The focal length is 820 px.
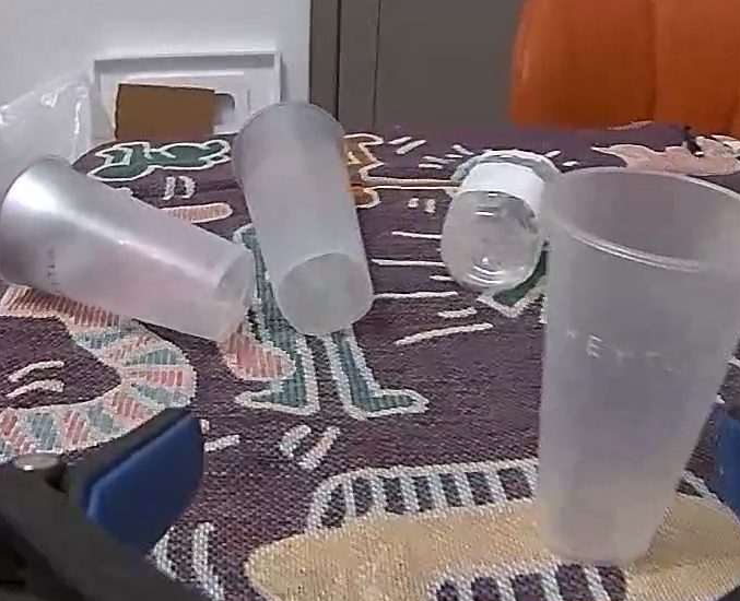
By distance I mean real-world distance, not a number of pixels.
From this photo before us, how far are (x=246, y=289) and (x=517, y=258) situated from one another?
6.72 inches

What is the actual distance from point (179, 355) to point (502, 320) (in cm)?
19.1

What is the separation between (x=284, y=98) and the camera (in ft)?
6.356

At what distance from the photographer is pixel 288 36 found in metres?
1.876

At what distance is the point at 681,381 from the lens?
26.0 cm

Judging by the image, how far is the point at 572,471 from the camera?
0.964 ft

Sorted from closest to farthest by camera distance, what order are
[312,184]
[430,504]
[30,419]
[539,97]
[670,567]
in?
[670,567], [430,504], [30,419], [312,184], [539,97]

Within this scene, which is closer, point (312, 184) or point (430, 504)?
point (430, 504)

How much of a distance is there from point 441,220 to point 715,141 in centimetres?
34.4

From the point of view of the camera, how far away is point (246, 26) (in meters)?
1.851

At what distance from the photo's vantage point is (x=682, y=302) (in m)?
0.239

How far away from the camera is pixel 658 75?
1.054 m

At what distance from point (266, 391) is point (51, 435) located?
0.375 feet

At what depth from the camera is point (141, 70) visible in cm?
184.7

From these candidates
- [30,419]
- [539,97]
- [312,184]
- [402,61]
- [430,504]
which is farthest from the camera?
[402,61]

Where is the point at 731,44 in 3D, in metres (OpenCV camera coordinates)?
(0.509, -0.360, 1.031)

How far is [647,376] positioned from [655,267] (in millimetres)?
43

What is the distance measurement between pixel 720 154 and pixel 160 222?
54.8cm

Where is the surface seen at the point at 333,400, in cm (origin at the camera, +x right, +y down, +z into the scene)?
(-1.9, 5.1, 41.7)

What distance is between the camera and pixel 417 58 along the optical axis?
6.354 feet

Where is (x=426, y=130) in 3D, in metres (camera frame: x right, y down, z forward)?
(0.055, -0.167, 0.790)

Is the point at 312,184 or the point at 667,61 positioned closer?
the point at 312,184

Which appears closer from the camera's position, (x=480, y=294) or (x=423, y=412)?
(x=423, y=412)
